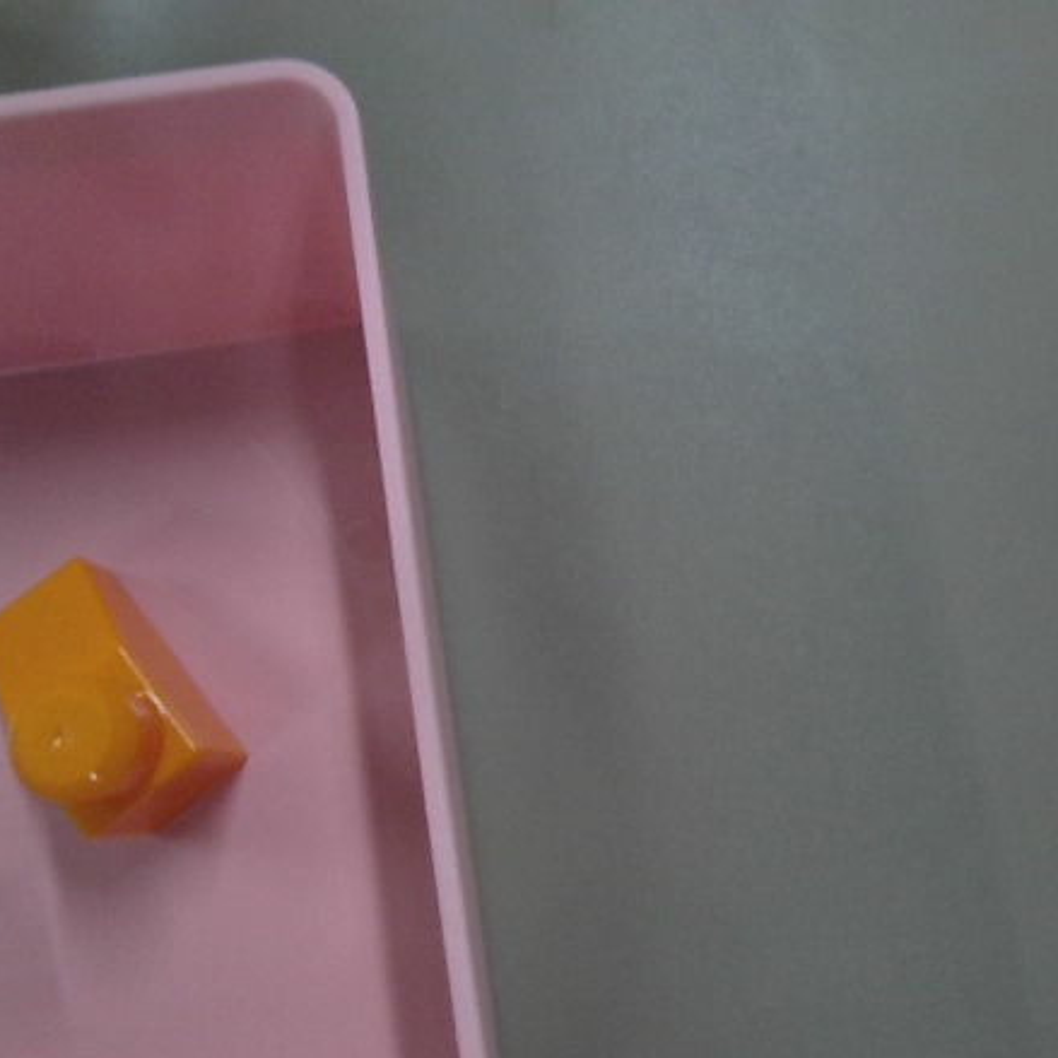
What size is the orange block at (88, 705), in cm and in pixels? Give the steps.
Real size ≈ 6.5 cm
Edges: (13, 604), (172, 818)
Size in pixels = √((172 − 13)² + (818 − 604)²) = 267 px
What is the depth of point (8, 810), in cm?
28.4
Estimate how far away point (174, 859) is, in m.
0.284
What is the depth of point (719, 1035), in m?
0.285
